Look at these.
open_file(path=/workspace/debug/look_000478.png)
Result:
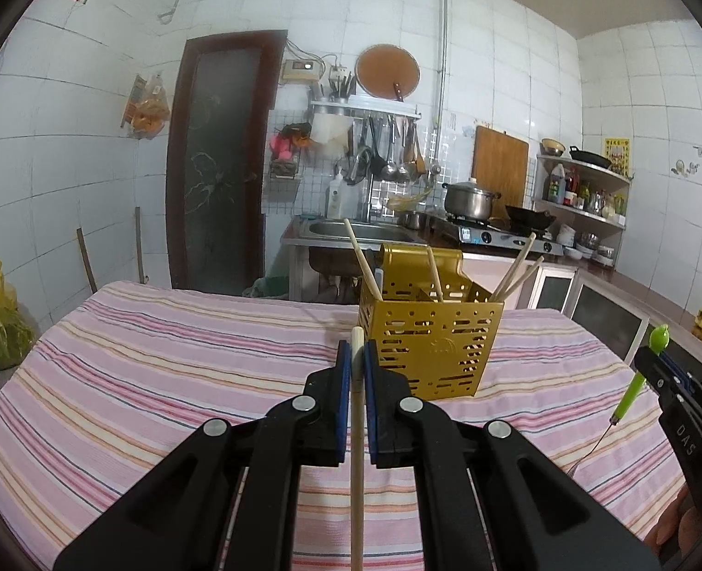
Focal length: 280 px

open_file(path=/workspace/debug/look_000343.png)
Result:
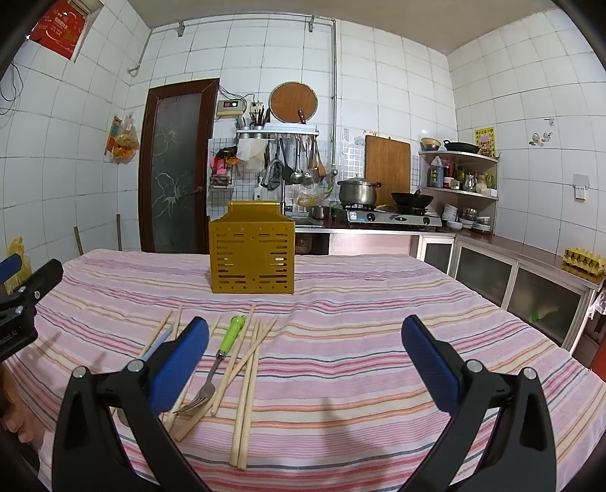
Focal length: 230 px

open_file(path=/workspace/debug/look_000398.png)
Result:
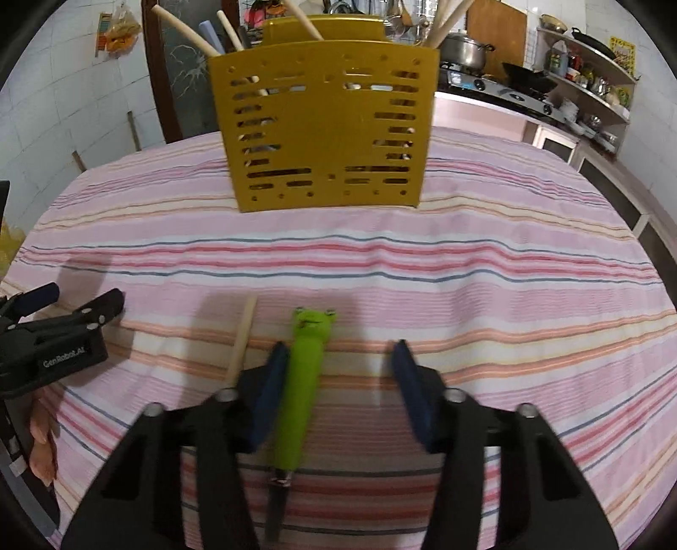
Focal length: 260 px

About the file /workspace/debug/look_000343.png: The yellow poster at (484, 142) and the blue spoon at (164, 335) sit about 2.44 m from each other.
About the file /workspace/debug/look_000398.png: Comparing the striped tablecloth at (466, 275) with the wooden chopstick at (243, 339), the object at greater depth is the striped tablecloth.
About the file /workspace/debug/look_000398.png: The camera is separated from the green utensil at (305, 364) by 0.11 m.
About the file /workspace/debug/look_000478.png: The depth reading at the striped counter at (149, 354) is 0.31 m.
